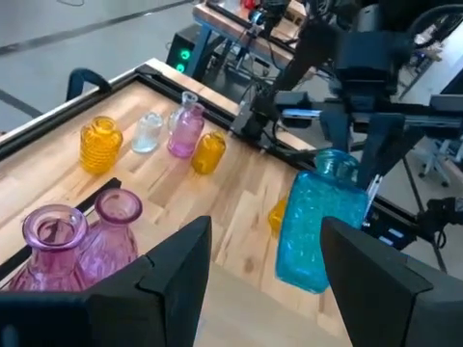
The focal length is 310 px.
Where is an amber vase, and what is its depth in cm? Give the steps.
Position in the image: (101, 135)
Edge pixels: (101, 117), (101, 173)
Size in the image = 173 - 117 = 56 px
Actual size ≈ 10.6 cm
Depth = focal length × actual size / size in the image = 310 × 10.6 / 56 = 58.7 cm
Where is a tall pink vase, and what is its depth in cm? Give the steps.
Position in the image: (189, 125)
Edge pixels: (177, 156), (199, 104)
Size in the image = √((199 - 177)² + (156 - 104)²) = 56 px
Actual size ≈ 13.2 cm
Depth = focal length × actual size / size in the image = 310 × 13.2 / 56 = 73.1 cm
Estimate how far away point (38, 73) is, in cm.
210.9
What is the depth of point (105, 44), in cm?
278.5
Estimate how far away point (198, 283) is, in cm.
8.5
